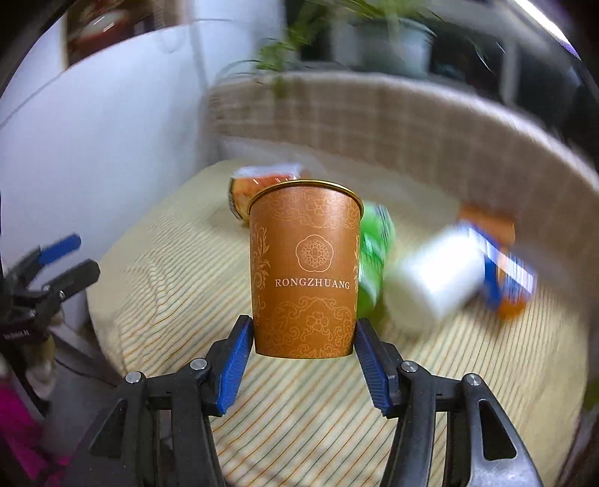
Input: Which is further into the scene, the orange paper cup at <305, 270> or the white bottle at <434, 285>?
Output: the white bottle
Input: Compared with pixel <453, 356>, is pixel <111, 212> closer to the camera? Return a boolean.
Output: false
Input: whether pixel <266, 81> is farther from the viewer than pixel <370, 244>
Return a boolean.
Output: true
